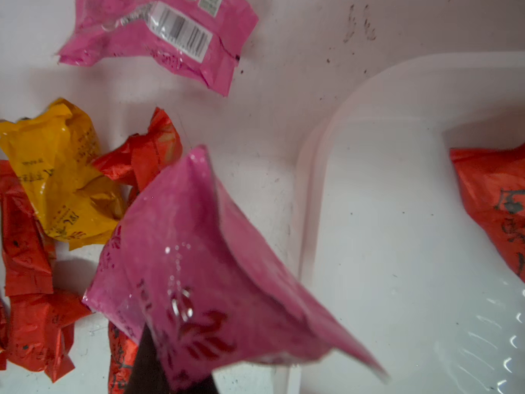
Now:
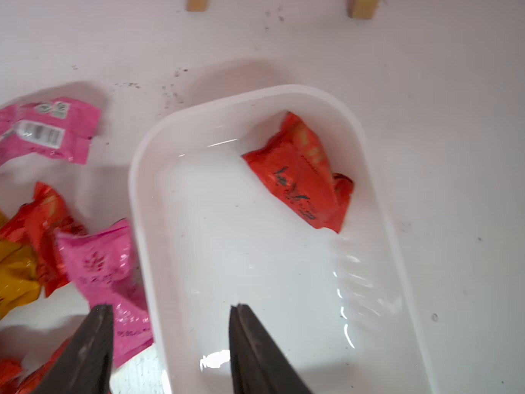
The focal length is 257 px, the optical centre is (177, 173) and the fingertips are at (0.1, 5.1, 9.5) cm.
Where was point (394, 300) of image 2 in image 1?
out of view
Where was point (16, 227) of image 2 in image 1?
[119, 161]
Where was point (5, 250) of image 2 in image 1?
[90, 175]
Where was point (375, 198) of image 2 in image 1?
out of view
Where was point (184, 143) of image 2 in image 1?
[378, 103]
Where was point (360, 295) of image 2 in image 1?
out of view
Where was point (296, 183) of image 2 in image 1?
out of view
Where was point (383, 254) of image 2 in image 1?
out of view
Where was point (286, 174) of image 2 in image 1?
out of view
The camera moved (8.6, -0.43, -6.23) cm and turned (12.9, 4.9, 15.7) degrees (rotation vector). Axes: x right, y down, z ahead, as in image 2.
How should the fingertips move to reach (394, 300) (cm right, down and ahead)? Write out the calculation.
In image 1: out of view, so can't triangulate
Depth ≈ 18.6 cm
Right of the camera ≈ 15.8 cm
Down from the camera ≈ 8.5 cm
From the fingertips = (right, down, depth) − fingertips = (15.8, 8.5, 18.6) − (0.1, 5.1, 9.5) = (15.7, 3.4, 9.1) cm
Between the fingers? no
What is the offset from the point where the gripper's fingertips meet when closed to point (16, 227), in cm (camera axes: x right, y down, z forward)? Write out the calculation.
In image 1: (119, 161)
Lens distortion: small
Corrected for the turn = (119, 161) rotated by (-12.9, -4.9, -15.7) degrees = (101, 239)
Parallax in x = 101 − 16 = 85 px
Pixels from centre = 101 − 177 = -76 px
Depth = (focal length × move right − pixels from centre × move ahead) ÷ parallax = (257 × 8.6 − (-76) × (-6.23)) ÷ 85 = (2210.2 − 473.48) ÷ 85 = 1736.72 ÷ 85 = 20.4 cm
Right of the camera ≈ -12.8 cm
Down from the camera ≈ 4.0 cm
From the fingertips = (right, down, depth) − fingertips = (-12.8, 4.0, 20.4) − (0.1, 5.1, 9.5) = (-12.9, -1.1, 10.9) cm
Between the fingers? no
